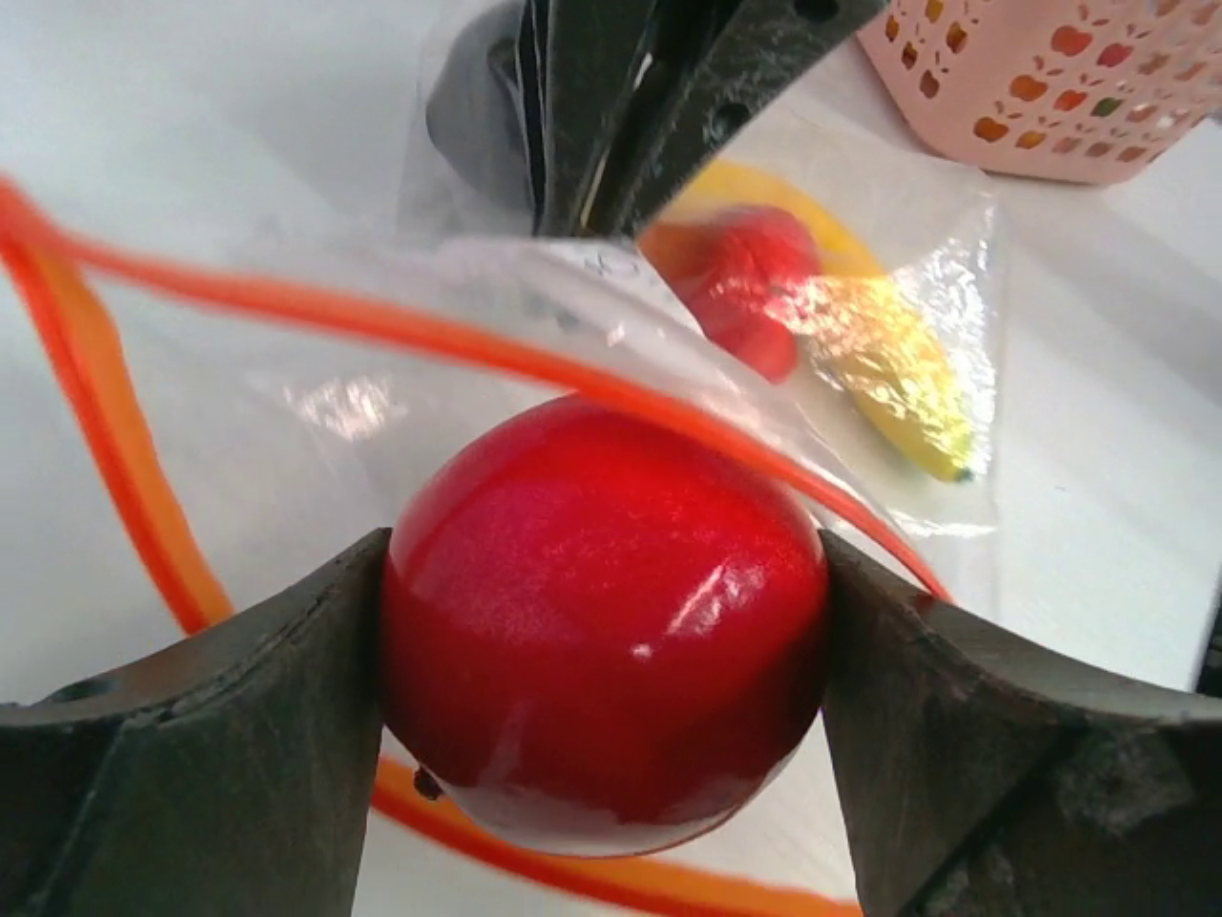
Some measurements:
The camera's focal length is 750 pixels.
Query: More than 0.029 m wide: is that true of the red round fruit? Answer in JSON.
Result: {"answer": true}
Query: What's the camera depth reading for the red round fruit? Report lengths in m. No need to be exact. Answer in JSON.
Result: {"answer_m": 0.10}
